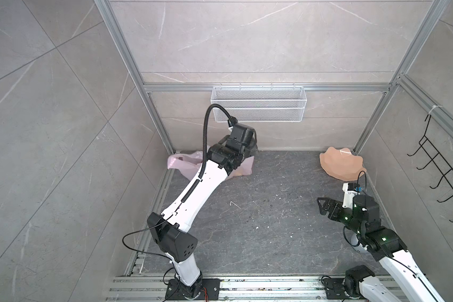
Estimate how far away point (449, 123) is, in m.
0.656
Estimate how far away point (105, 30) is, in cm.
72.9
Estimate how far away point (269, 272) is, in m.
0.796
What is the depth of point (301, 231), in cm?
90.4
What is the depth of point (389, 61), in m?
0.862
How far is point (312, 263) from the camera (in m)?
0.811
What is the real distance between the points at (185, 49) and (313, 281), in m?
1.085
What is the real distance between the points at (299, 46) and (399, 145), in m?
0.658
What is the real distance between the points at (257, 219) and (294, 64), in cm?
73.1
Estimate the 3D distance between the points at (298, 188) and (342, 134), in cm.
44.7
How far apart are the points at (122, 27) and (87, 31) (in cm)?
15.9
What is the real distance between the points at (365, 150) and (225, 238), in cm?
98.7
